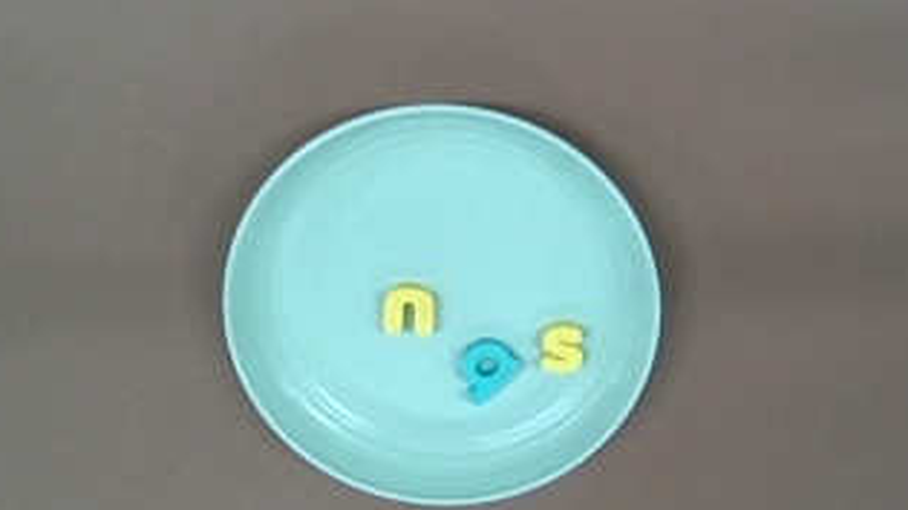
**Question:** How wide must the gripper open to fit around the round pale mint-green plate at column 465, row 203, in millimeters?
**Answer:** 196mm

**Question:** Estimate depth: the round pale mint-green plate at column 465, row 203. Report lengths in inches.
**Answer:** 20.1in

